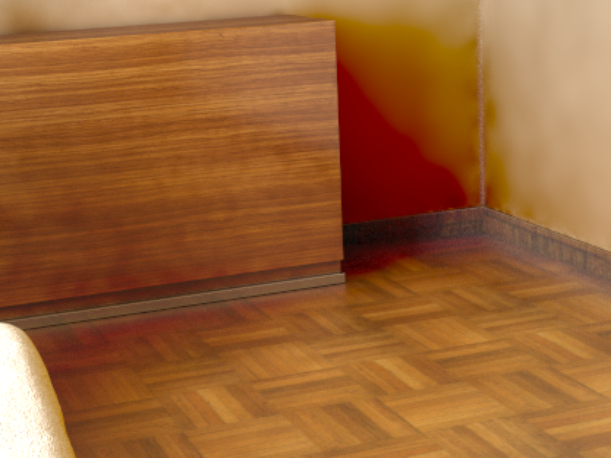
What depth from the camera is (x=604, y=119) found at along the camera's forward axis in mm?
4269

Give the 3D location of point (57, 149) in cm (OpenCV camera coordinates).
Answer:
(-77, -24, 397)

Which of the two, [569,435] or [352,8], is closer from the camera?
[569,435]

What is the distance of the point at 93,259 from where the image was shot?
4081 millimetres

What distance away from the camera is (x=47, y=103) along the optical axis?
3.93 metres

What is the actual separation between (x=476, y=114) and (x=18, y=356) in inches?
120

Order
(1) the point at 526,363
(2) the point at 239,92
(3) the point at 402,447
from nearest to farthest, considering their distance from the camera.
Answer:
(3) the point at 402,447, (1) the point at 526,363, (2) the point at 239,92

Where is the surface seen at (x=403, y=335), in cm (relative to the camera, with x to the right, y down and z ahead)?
(29, 31, 387)

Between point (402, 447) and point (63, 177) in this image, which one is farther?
point (63, 177)

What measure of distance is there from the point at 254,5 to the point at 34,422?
271 cm

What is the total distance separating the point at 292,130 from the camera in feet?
13.9

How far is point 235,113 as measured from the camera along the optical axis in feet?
13.7

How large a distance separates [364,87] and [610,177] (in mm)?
1000

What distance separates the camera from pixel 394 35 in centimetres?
480

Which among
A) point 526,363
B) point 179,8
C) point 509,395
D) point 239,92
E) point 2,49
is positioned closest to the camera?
point 509,395

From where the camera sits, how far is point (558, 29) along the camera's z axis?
4.44 metres

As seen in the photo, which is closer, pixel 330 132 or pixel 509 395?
pixel 509 395

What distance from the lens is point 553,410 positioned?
3.27 m

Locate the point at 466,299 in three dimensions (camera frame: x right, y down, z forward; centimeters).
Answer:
(52, 22, 421)

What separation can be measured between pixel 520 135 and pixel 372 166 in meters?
0.56

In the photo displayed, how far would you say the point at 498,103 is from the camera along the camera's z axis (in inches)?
192

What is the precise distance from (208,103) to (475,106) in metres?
1.30

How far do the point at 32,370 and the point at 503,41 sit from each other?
9.77 feet
